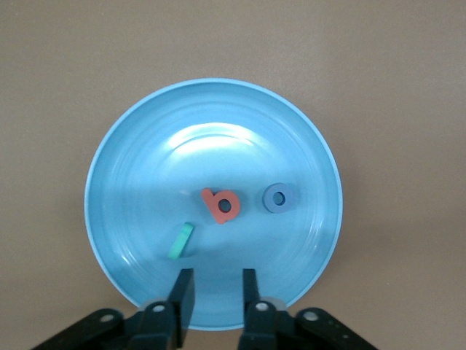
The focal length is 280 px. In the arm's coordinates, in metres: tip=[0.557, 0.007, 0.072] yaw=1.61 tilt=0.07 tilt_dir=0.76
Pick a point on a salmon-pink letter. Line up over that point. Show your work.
Salmon-pink letter: pixel (219, 205)
Going straight down, the gripper lands at: (218, 239)
Gap right in the image ~ 0.001 m
Gap up in the image ~ 0.029 m
Image right, in the arm's axes = (cos(yaw), sin(yaw)) = (cos(1.61), sin(1.61)) = (-0.039, 0.999)
Image up, in the arm's axes = (-sin(yaw), cos(yaw)) = (-0.999, -0.039)
Move = gap right * image right + gap up * image up = 0.001 * (-0.039, 0.999) + 0.029 * (-0.999, -0.039) = (-0.029, 0.000) m
Goal = tip + move = (0.557, 0.007) + (-0.029, 0.000) = (0.528, 0.007) m
Distance to move = sqrt((-0.029)**2 + 0.000**2) = 0.029 m
Already lined up (within 0.02 m)? 0.029 >= 0.02, so no
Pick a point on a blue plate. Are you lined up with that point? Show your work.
Blue plate: pixel (132, 176)
Going straight down, the gripper lands at: (218, 239)
Gap right in the image ~ -0.068 m
Gap up in the image ~ 0.056 m
Image right, in the arm's axes = (cos(yaw), sin(yaw)) = (cos(1.61), sin(1.61)) = (-0.039, 0.999)
Image up, in the arm's axes = (-sin(yaw), cos(yaw)) = (-0.999, -0.039)
Move = gap right * image right + gap up * image up = -0.068 * (-0.039, 0.999) + 0.056 * (-0.999, -0.039) = (-0.053, -0.070) m
Goal = tip + move = (0.557, 0.007) + (-0.053, -0.070) = (0.504, -0.063) m
Distance to move = sqrt((-0.053)**2 + (-0.070)**2) = 0.088 m
Lined up (within 0.02 m)? 0.088 >= 0.02, so no
